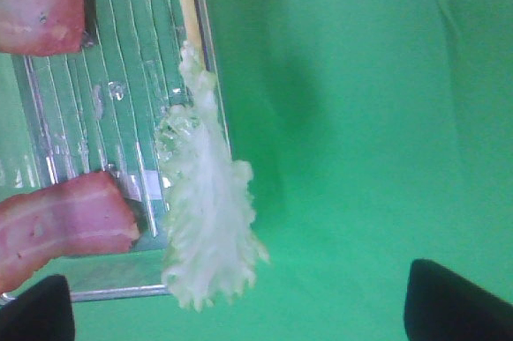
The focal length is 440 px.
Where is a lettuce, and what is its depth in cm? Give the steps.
Position in the image: (214, 251)
Edge pixels: (206, 70), (216, 294)
Size in the image = √((216 - 206)² + (294 - 70)²) = 224 px
Real size ≈ 8.6 cm
Depth = focal length · real size / size in the image = 440 · 8.6 / 224 = 16.9 cm
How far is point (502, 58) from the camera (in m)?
0.212
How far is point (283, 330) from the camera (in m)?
0.254
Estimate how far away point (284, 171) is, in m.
0.239
